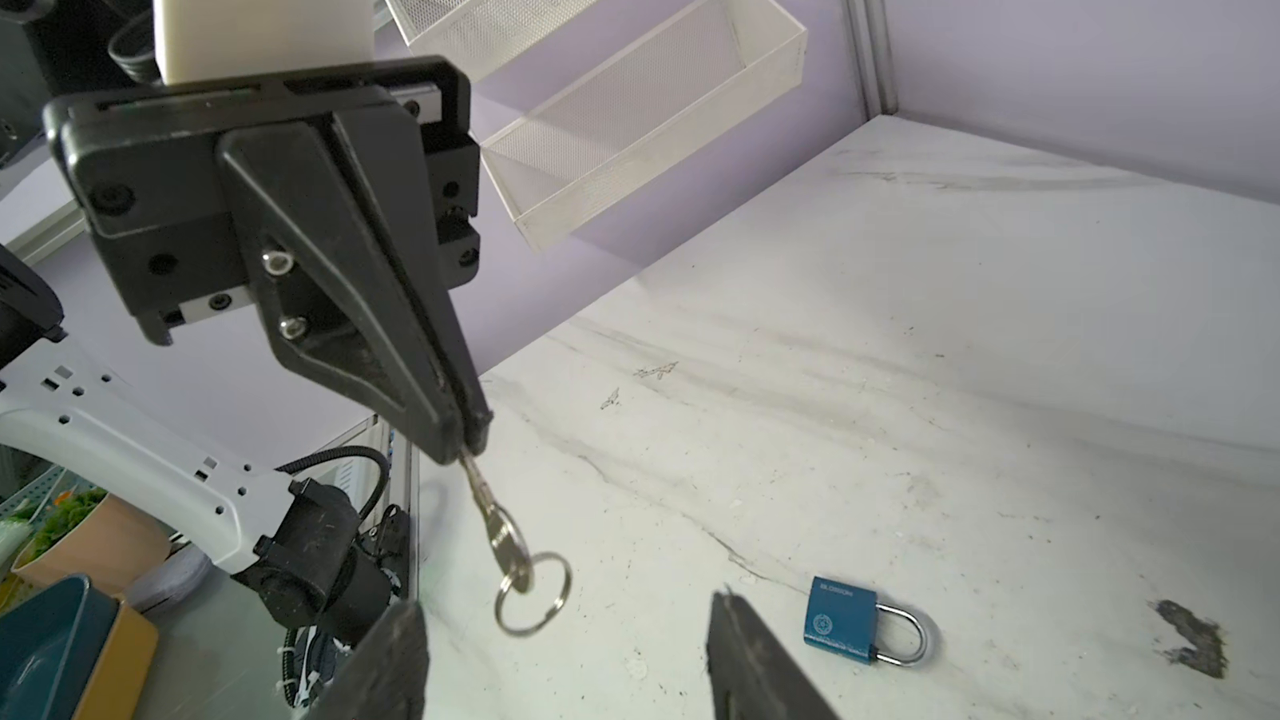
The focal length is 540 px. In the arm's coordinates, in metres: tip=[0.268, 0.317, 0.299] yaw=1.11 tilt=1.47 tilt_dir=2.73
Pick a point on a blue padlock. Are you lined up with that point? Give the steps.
Blue padlock: pixel (843, 606)
Going straight down, the gripper lands: below the picture
Error right in the picture ≈ 0.058 m
Error up in the picture ≈ 0.124 m
Picture right, in the arm's axes = (cos(yaw), sin(yaw)) = (cos(1.11), sin(1.11)) = (0.445, 0.896)
Picture up, in the arm's axes = (-sin(yaw), cos(yaw)) = (-0.896, 0.445)
Move = error right · picture right + error up · picture up = 0.058 · (0.445, 0.896) + 0.124 · (-0.896, 0.445) = (-0.085, 0.107) m
Goal = tip + move = (0.268, 0.317) + (-0.085, 0.107) = (0.183, 0.424) m
Length of the move = √((-0.085)² + 0.107²) = 0.137 m
Lined up (within 0.02 m)? 0.137 ≥ 0.02, so no
